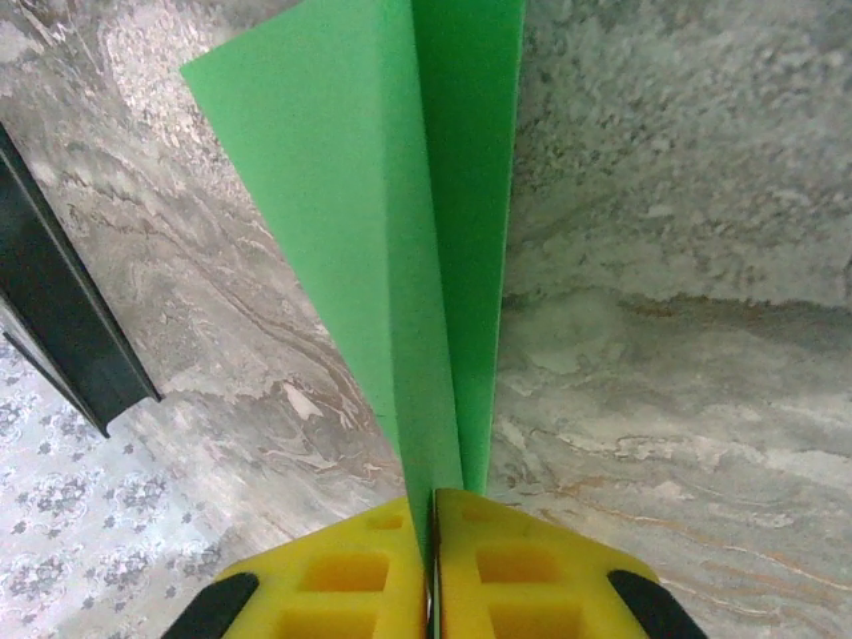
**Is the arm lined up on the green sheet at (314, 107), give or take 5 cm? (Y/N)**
N

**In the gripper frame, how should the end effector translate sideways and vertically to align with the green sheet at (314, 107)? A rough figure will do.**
2 cm to the left; 7 cm up

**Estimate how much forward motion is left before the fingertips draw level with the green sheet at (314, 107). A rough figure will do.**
~4 cm

